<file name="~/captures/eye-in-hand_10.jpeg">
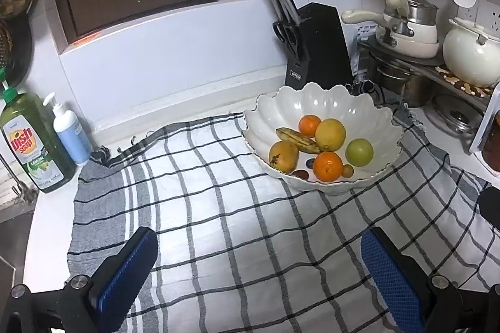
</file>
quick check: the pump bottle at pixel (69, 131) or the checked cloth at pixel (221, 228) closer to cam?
the checked cloth

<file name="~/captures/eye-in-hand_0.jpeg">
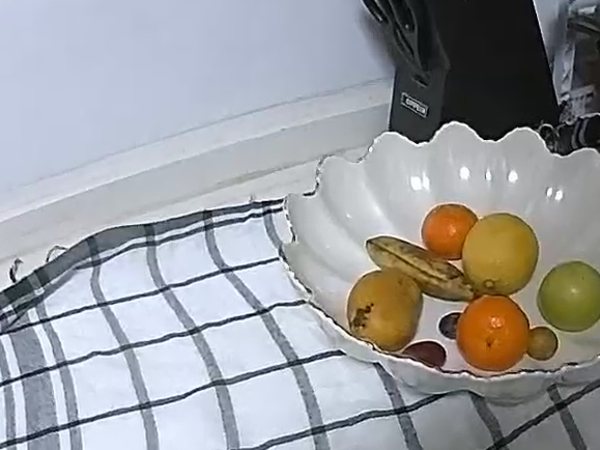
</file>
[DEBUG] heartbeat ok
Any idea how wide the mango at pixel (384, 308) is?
4.8cm

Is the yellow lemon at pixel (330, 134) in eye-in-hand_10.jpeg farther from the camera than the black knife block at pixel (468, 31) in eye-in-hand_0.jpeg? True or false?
false

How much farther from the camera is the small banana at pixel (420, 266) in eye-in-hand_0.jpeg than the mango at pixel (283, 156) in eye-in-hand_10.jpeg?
6.0cm

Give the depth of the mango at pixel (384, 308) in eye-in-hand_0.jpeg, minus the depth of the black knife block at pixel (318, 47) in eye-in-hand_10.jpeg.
-9.0cm

